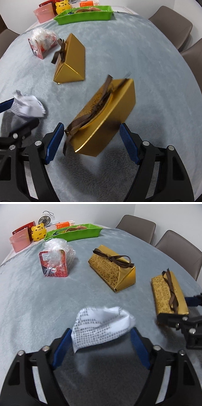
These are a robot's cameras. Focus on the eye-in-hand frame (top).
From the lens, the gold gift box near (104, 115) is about 0.09 metres away.
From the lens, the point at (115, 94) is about 0.10 metres away.
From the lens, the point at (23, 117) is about 0.13 metres away.
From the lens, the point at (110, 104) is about 0.10 metres away.
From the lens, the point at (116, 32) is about 0.23 metres away.
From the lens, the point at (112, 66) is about 0.17 metres away.
